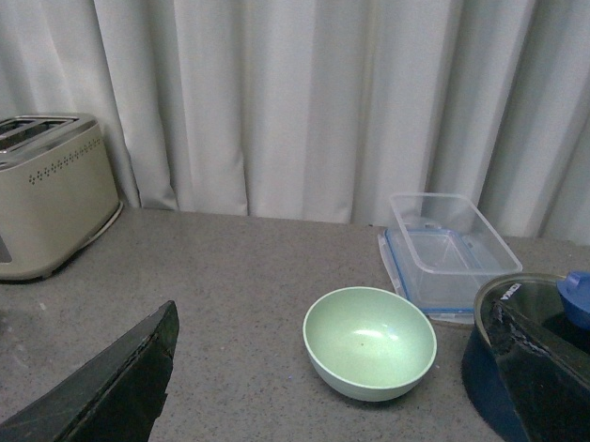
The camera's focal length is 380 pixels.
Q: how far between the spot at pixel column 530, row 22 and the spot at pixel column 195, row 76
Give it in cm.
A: 47.3 cm
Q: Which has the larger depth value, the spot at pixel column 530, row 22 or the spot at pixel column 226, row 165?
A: The spot at pixel column 226, row 165
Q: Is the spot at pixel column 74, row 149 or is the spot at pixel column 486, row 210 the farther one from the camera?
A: The spot at pixel column 486, row 210
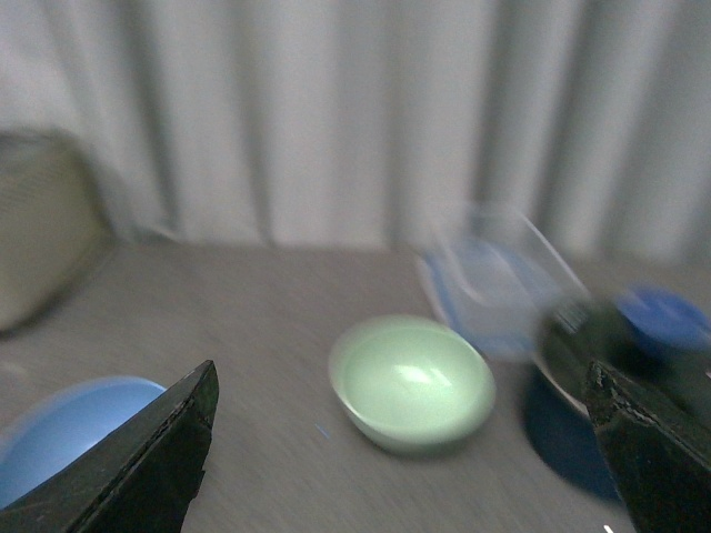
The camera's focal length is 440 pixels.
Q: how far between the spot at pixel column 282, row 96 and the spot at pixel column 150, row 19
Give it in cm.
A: 17.9 cm
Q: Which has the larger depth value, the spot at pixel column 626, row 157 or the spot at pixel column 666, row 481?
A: The spot at pixel column 626, row 157
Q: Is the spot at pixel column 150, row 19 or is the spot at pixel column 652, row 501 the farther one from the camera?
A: The spot at pixel column 150, row 19
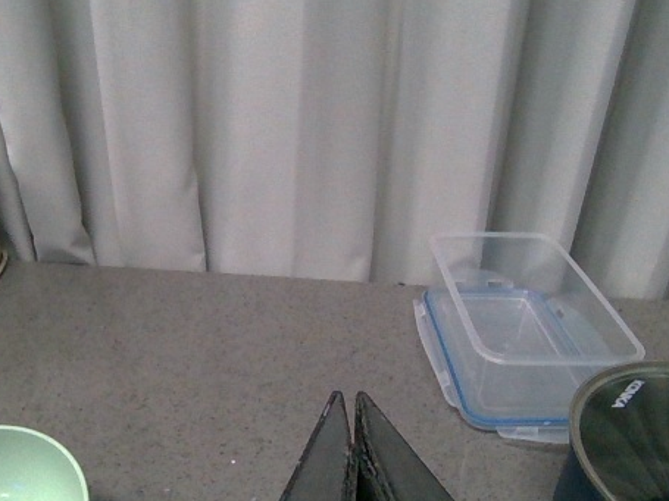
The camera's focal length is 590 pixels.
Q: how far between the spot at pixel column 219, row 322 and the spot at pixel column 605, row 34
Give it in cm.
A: 44.9 cm
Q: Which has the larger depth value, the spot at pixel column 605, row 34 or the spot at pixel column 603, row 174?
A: The spot at pixel column 603, row 174
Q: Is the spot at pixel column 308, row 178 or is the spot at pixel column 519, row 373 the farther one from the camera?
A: The spot at pixel column 308, row 178
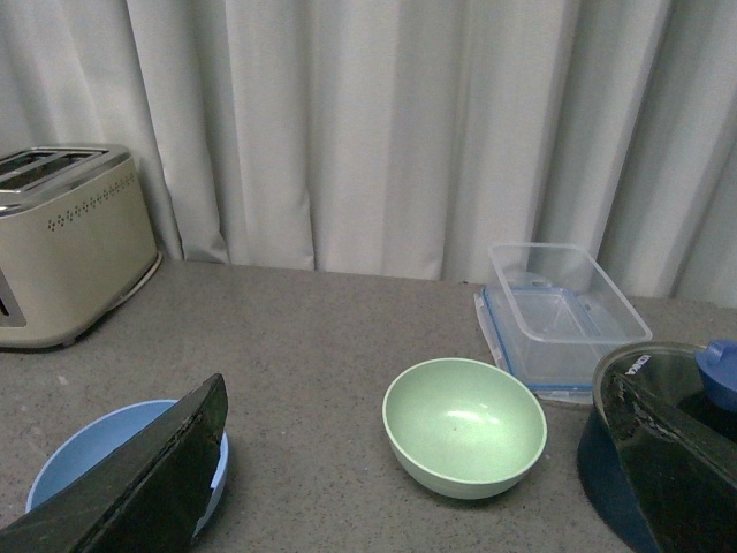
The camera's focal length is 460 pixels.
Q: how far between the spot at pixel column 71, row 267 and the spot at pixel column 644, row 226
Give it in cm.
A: 72.1 cm
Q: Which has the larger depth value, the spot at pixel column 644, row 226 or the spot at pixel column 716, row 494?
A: The spot at pixel column 644, row 226
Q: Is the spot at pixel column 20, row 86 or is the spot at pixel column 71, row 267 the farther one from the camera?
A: The spot at pixel column 20, row 86
